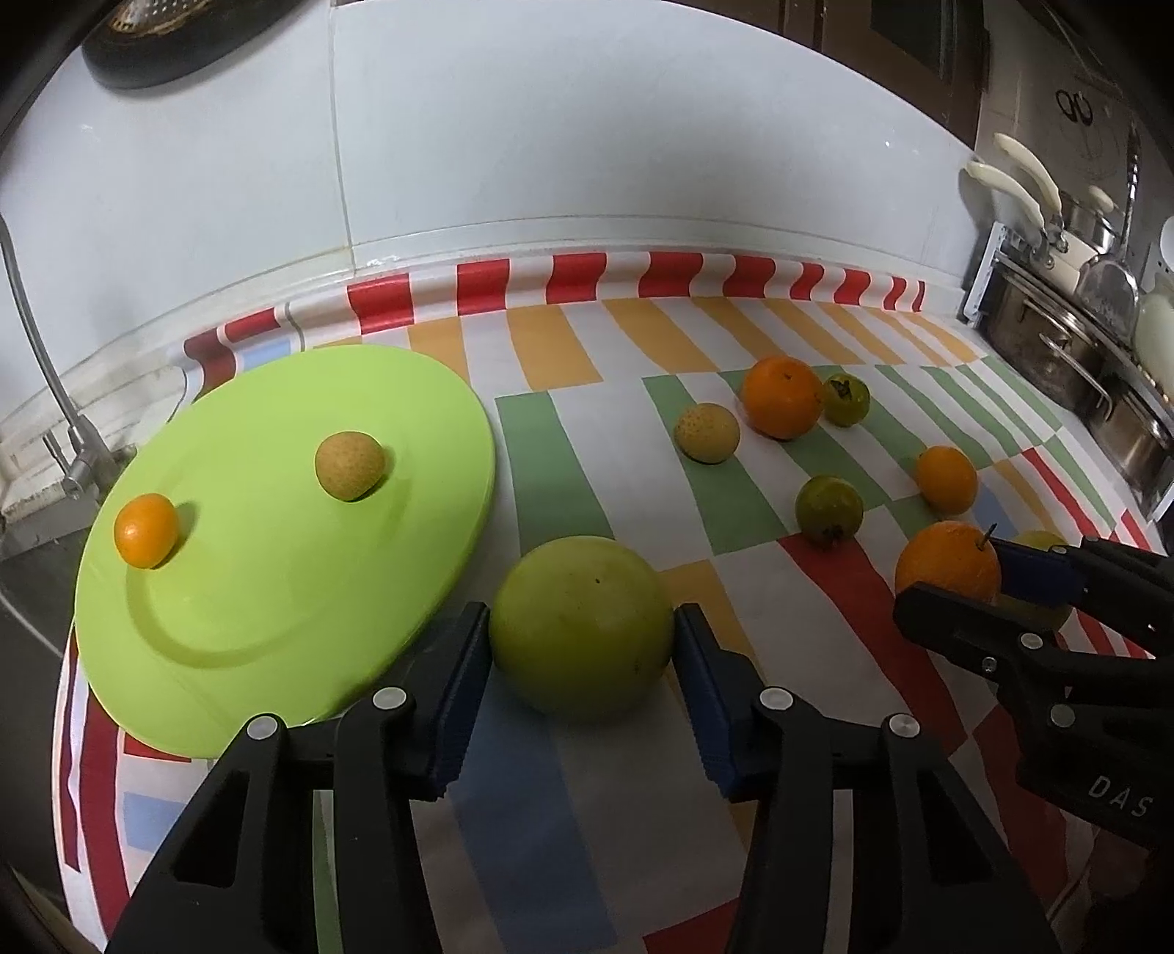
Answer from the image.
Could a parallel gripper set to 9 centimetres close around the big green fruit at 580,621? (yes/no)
yes

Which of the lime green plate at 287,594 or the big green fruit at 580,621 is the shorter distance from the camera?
the big green fruit

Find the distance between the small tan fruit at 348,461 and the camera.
15.4 centimetres

